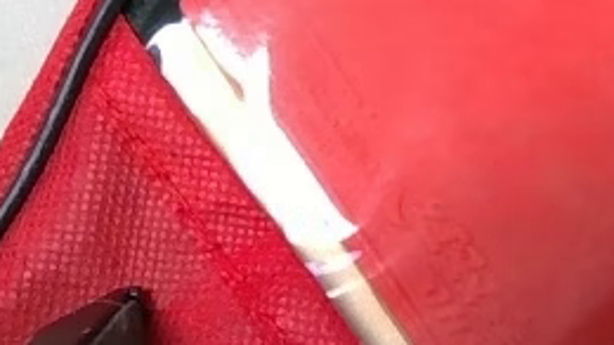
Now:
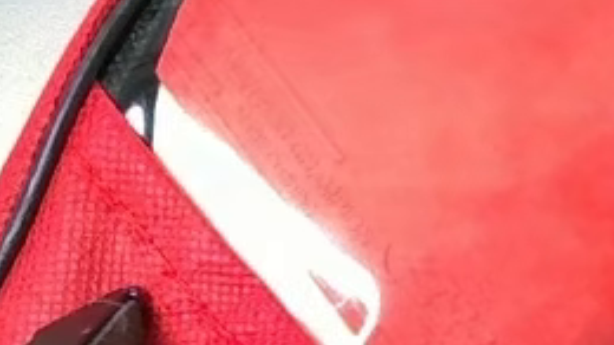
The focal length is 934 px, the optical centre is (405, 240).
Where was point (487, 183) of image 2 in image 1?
[505, 138]
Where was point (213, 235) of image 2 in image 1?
[231, 175]
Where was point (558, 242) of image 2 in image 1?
[571, 201]
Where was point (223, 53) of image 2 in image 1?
out of view
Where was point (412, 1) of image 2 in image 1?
out of view
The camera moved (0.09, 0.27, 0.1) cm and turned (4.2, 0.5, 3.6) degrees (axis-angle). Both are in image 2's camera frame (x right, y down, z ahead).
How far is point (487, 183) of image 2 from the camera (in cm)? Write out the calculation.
In image 1: (505, 138)
Lens distortion: small
Without the rotation = (505, 138) rotated by (-4.2, -0.5, -3.6) degrees = (492, 201)
Disparity in y = 201 - 183 = 18 px
Pixels from centre = 201 - 240 = -39 px
Depth = (focal length * move down - pixels from centre * move ahead) / disparity = (934 * 0.27 - (-39) * 0.1) / 18 = (252.18 - (-3.9)) / 18 = 256.08 / 18 = 14.2 cm
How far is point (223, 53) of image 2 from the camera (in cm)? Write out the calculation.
In image 1: out of view, so can't triangulate
Estimated depth: about 14.2 cm
